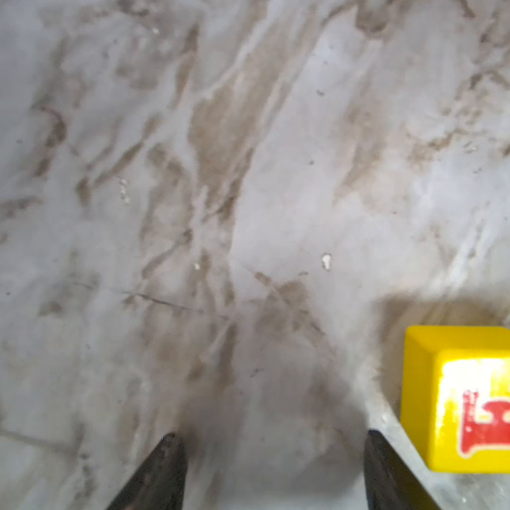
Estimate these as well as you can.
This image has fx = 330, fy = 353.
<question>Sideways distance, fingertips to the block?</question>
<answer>4.6 cm right.</answer>
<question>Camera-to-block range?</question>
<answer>7.4 cm.</answer>
